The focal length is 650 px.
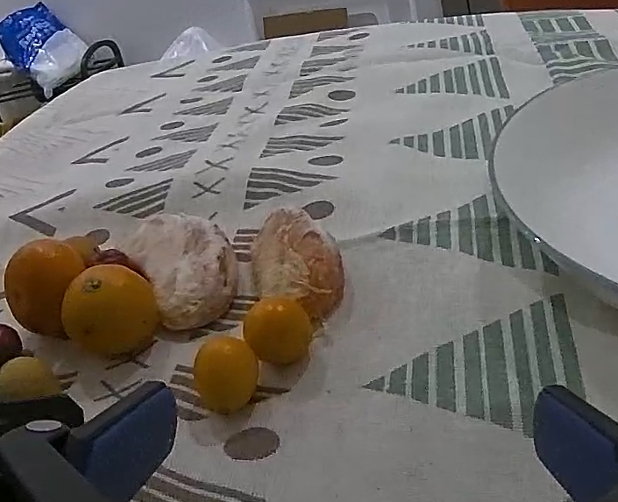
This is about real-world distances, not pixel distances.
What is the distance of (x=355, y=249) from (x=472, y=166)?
82 millimetres

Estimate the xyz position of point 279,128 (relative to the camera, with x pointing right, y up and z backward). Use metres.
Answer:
(-0.019, 0.078, -0.412)

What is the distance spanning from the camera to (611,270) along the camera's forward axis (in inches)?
9.16

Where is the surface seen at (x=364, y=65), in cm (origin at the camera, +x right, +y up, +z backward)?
(4.1, 14.0, -47.9)

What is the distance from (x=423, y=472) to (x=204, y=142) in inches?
11.70

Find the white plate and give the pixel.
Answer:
(598,252)

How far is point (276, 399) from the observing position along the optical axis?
0.227m

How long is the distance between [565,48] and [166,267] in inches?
12.66

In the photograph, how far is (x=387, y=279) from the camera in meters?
0.268

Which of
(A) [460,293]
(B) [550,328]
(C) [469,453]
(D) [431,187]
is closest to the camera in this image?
(C) [469,453]

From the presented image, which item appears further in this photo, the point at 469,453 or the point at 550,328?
the point at 550,328

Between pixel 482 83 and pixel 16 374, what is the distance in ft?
1.076

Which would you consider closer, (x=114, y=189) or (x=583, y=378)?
(x=583, y=378)

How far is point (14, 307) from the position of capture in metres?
0.276

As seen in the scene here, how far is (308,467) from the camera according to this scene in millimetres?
198

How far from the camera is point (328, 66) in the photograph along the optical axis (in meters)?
0.495

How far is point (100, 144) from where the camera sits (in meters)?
0.475

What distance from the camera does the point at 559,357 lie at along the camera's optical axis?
21.2cm
